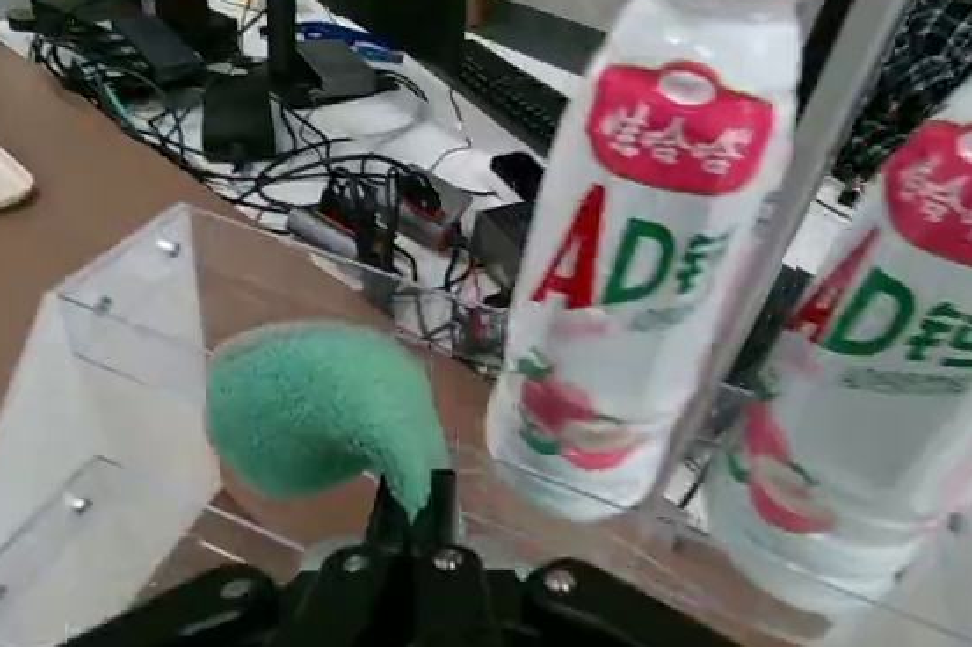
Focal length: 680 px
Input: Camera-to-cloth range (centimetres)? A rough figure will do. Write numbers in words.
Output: Fifteen centimetres.
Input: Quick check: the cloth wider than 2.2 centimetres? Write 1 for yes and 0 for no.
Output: 1
